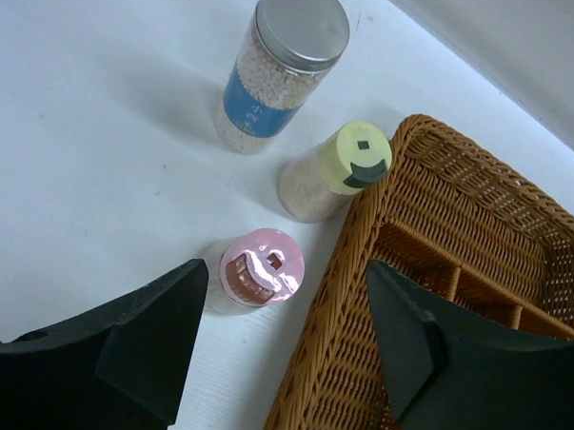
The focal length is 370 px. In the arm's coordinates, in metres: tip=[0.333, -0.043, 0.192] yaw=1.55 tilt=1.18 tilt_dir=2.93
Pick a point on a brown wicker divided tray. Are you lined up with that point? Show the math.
Brown wicker divided tray: pixel (328, 345)
Going straight down, the gripper lands at: (234, 286)
Error right in the image ≈ 0.084 m
Error up in the image ≈ -0.037 m
Image right, in the arm's axes = (cos(yaw), sin(yaw)) = (cos(1.55), sin(1.55)) = (0.021, 1.000)
Image up, in the arm's axes = (-sin(yaw), cos(yaw)) = (-1.000, 0.021)
Move = error right × image right + error up × image up = 0.084 × (0.021, 1.000) + (-0.037) × (-1.000, 0.021) = (0.039, 0.083) m
New position = tip + move = (0.333, -0.043) + (0.039, 0.083) = (0.372, 0.040) m
Distance to move = √(0.039² + 0.083²) = 0.092 m
Lined up (within 0.02 m)? 0.092 ≥ 0.02, so no
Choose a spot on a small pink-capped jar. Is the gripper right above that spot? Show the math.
Small pink-capped jar: pixel (259, 270)
Going straight down, the gripper lands at: (234, 286)
Error right in the image ≈ 0.012 m
Error up in the image ≈ 0.009 m
Image right, in the arm's axes = (cos(yaw), sin(yaw)) = (cos(1.55), sin(1.55)) = (0.021, 1.000)
Image up, in the arm's axes = (-sin(yaw), cos(yaw)) = (-1.000, 0.021)
Move = error right × image right + error up × image up = 0.012 × (0.021, 1.000) + 0.009 × (-1.000, 0.021) = (-0.009, 0.012) m
New position = tip + move = (0.333, -0.043) + (-0.009, 0.012) = (0.324, -0.031) m
Distance to move = √((-0.009)² + 0.012²) = 0.015 m
Lined up (within 0.02 m)? 0.015 < 0.02, so yes
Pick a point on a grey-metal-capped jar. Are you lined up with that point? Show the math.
Grey-metal-capped jar: pixel (289, 70)
Going straight down, the gripper lands at: (234, 286)
Error right in the image ≈ 0.017 m
Error up in the image ≈ 0.125 m
Image right, in the arm's axes = (cos(yaw), sin(yaw)) = (cos(1.55), sin(1.55)) = (0.021, 1.000)
Image up, in the arm's axes = (-sin(yaw), cos(yaw)) = (-1.000, 0.021)
Move = error right × image right + error up × image up = 0.017 × (0.021, 1.000) + 0.125 × (-1.000, 0.021) = (-0.125, 0.020) m
New position = tip + move = (0.333, -0.043) + (-0.125, 0.020) = (0.208, -0.023) m
Distance to move = √((-0.125)² + 0.020²) = 0.127 m
Lined up (within 0.02 m)? 0.127 ≥ 0.02, so no
